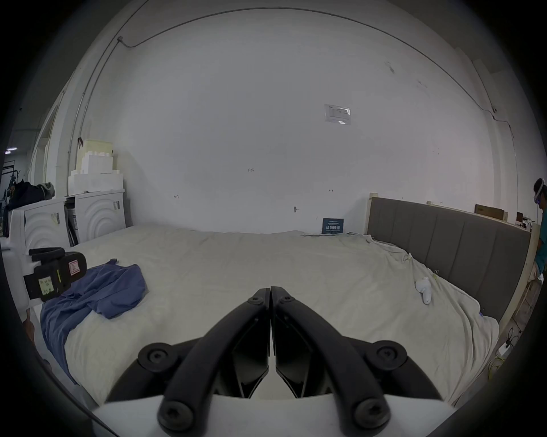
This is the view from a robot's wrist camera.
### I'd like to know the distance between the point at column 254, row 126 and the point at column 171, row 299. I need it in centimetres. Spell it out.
One hundred eighteen centimetres.

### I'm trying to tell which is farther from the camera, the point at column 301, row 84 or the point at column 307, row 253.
The point at column 301, row 84.

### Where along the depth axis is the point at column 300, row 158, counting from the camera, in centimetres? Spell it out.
One hundred thirteen centimetres.

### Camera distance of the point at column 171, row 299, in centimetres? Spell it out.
Thirty-eight centimetres.

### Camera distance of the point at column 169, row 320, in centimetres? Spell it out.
Thirty-one centimetres.

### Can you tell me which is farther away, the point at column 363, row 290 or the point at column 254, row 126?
The point at column 254, row 126.

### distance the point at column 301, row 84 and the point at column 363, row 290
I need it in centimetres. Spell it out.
One hundred forty-four centimetres.

